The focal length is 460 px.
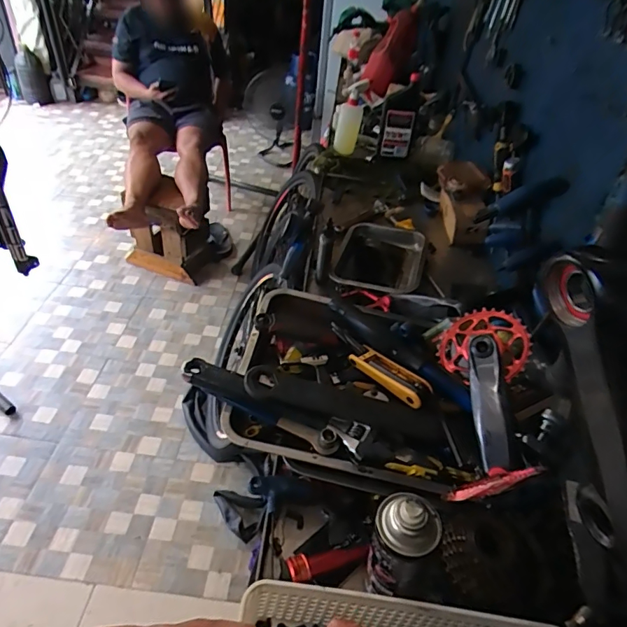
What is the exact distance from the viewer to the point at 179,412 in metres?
1.702

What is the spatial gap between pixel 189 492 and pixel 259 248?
1237 mm

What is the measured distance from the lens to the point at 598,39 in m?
0.729

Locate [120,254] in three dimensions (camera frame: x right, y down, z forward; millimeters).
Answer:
(-984, -301, 2348)

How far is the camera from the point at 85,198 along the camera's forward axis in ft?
8.573

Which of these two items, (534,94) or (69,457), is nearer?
(534,94)

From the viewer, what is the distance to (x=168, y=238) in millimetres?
2214

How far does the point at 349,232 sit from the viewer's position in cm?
109.3

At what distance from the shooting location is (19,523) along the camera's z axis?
1356 mm

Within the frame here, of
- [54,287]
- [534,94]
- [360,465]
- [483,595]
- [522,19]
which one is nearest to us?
[483,595]

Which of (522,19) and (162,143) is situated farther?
(162,143)

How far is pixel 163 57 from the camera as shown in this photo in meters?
2.352

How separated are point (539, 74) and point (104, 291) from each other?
1898mm

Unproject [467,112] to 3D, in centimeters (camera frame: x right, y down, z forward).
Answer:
(42.1, -55.1, 126.5)

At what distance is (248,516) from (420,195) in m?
1.100

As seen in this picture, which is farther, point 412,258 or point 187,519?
point 187,519

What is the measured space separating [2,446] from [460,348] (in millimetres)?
1559

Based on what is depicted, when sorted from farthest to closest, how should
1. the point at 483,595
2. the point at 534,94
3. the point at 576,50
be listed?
1. the point at 534,94
2. the point at 576,50
3. the point at 483,595

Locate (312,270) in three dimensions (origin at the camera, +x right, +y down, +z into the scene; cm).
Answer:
(-0.2, -9.5, 102.1)

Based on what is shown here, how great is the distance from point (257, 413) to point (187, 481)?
1.065 m

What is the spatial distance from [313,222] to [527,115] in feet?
1.641

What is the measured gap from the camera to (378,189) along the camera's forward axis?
1.331 meters

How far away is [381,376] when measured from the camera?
0.652m
